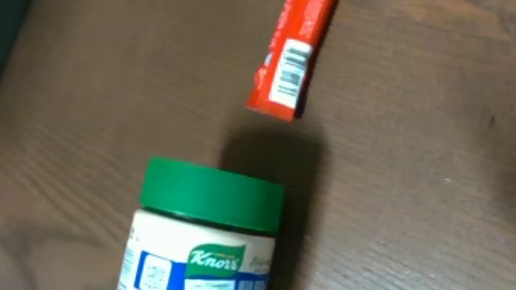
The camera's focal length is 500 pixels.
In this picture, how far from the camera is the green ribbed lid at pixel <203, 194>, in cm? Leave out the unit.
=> 20.6
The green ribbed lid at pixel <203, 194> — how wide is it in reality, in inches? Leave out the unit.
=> 0.9
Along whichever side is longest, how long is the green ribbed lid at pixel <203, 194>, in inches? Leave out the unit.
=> 2.4
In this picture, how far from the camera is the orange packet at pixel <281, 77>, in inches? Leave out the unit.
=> 10.1
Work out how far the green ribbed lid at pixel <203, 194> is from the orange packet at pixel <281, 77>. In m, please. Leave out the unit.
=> 0.085
